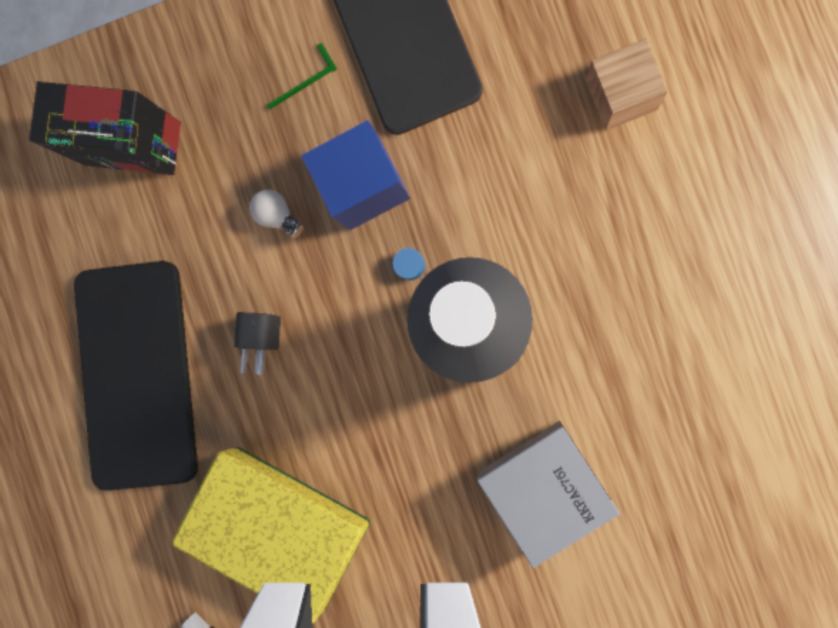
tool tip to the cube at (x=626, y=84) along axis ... 403 mm
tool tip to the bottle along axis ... 229 mm
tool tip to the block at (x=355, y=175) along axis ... 387 mm
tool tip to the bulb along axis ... 417 mm
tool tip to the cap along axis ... 402 mm
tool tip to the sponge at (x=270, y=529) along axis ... 335 mm
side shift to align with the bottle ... 30 mm right
